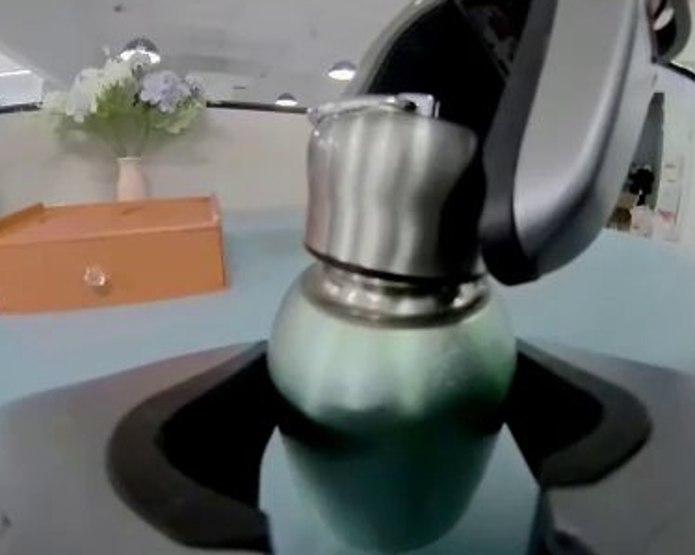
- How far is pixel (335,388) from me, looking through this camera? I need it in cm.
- Pixel (335,388) sits about 7.8 centimetres away.
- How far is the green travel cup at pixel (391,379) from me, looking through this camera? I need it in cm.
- The green travel cup at pixel (391,379) sits about 7.3 centimetres away.
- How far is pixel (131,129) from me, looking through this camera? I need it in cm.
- Pixel (131,129) sits about 40.4 centimetres away.
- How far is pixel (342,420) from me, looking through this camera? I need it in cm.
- Pixel (342,420) sits about 8.0 centimetres away.
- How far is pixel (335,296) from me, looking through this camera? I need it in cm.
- Pixel (335,296) sits about 7.8 centimetres away.
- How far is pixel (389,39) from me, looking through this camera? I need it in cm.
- Pixel (389,39) sits about 8.5 centimetres away.
